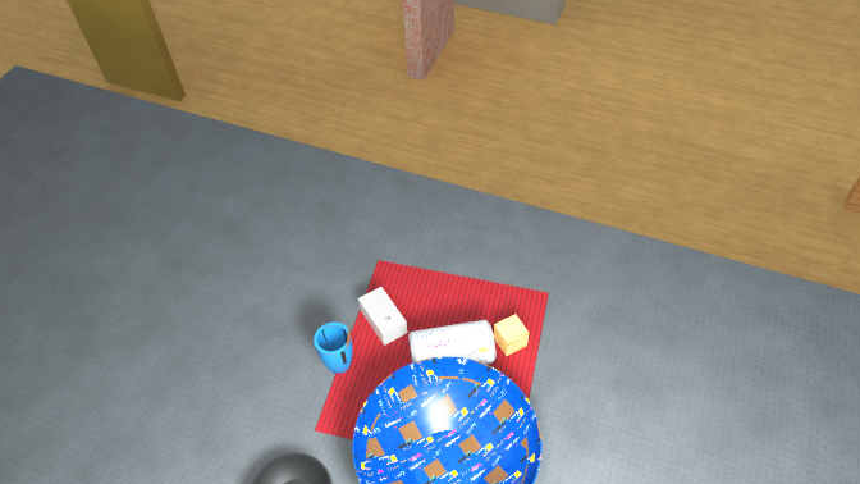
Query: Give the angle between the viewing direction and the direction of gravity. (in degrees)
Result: 38
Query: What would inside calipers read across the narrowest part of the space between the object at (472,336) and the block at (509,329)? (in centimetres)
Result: 1.0
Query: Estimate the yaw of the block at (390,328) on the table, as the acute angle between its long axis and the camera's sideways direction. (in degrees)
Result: 58
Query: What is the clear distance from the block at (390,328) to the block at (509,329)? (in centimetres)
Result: 13.5
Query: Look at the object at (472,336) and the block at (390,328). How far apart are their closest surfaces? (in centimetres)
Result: 2.4
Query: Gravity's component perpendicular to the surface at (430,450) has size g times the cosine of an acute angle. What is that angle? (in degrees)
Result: 0
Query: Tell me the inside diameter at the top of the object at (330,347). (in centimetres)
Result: 4.4
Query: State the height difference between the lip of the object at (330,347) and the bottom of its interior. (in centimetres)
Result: 7.4
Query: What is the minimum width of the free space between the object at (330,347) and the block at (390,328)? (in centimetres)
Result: 4.8
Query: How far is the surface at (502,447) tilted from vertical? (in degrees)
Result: 52
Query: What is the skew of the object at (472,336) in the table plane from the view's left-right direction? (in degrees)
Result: 10
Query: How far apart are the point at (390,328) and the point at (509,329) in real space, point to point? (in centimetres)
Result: 18.1
